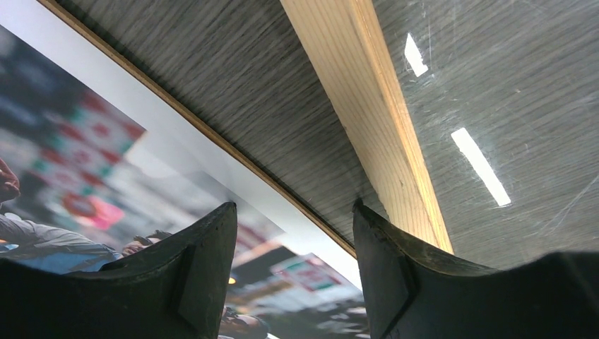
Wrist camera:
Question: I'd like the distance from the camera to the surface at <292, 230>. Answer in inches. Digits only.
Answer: 6.3

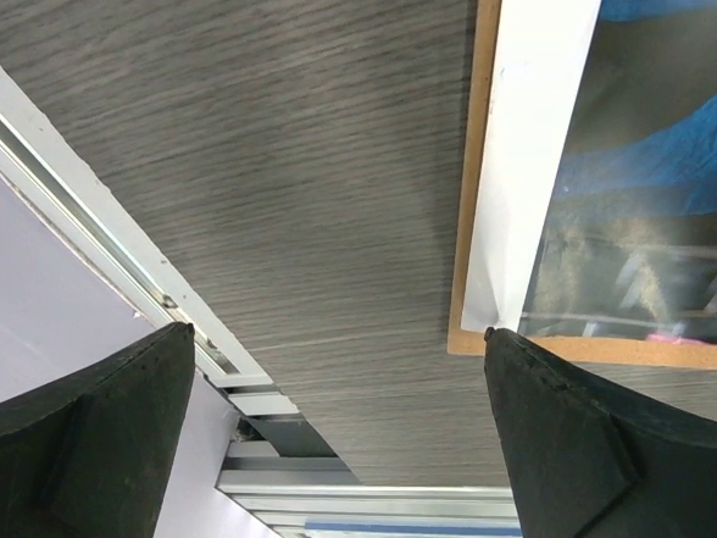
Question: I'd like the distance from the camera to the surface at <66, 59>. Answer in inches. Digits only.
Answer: 4.5

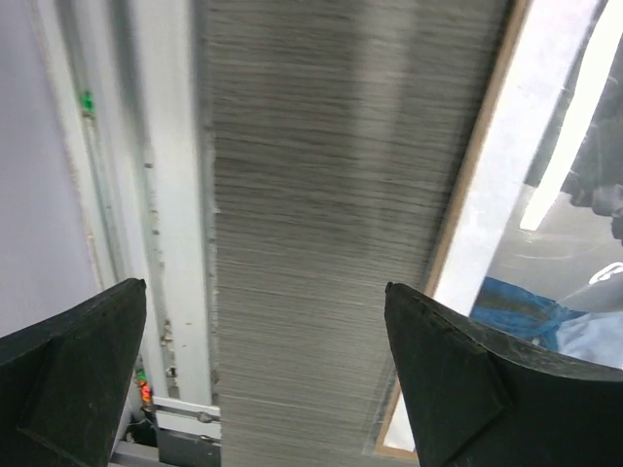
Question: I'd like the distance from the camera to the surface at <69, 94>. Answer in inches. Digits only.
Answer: 7.4

